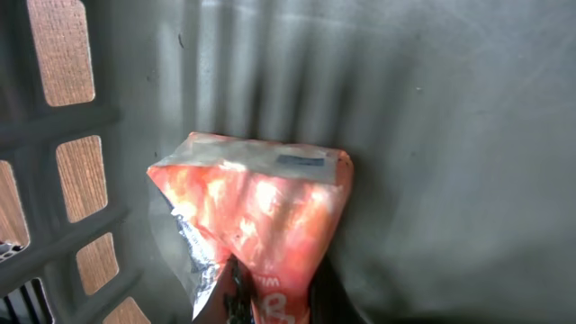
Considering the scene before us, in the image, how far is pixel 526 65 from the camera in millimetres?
71

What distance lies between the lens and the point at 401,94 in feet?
0.260

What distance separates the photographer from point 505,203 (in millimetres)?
83

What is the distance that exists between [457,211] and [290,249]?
0.171 feet

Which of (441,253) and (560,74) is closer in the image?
(560,74)

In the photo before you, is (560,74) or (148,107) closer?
(560,74)

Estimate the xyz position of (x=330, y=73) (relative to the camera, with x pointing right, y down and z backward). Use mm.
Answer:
(12, -25, -82)

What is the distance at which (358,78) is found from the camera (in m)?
0.081

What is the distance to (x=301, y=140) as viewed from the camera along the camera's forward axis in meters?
0.091

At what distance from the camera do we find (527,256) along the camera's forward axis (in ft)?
0.284

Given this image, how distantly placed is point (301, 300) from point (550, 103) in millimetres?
81

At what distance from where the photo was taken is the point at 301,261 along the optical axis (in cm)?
7.5

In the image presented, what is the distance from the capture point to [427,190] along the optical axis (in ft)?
0.285

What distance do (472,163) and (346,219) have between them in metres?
0.041

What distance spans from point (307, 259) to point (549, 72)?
0.247ft

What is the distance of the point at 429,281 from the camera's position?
3.82 inches

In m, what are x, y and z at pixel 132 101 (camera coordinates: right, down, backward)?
(-0.051, -0.020, -0.095)

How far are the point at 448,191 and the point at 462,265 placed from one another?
0.026 meters

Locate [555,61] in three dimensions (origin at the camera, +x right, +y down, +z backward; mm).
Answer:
(64, -24, -69)

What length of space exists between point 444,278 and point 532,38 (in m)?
0.073
